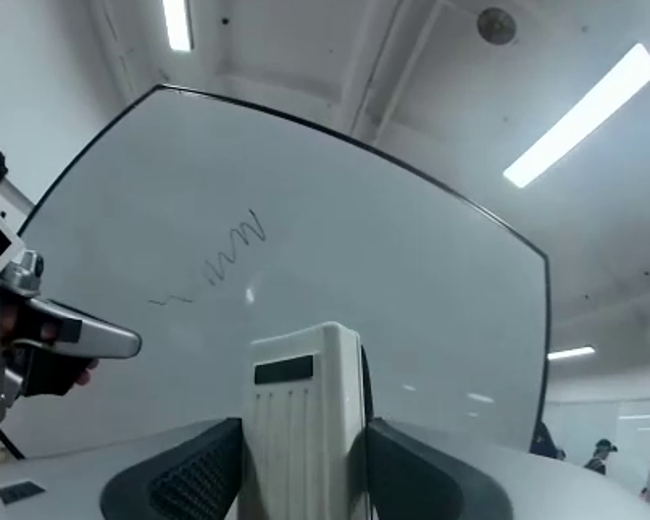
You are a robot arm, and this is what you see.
Which object lies further away from the lens, the eraser at (305,506) or the surface at (133,121)? Answer in JSON. -> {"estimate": "surface at (133,121)"}
Judge whether the surface at (313,150) lies more than 20cm away from the camera. Answer in JSON. -> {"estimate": true}
Which lies at a shorter distance from the camera: the surface at (113,330) or the surface at (508,218)? Answer in JSON. -> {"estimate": "surface at (113,330)"}
Give me the depth of the surface at (283,422). In cm, please. Answer in JSON. -> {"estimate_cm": 8.4}
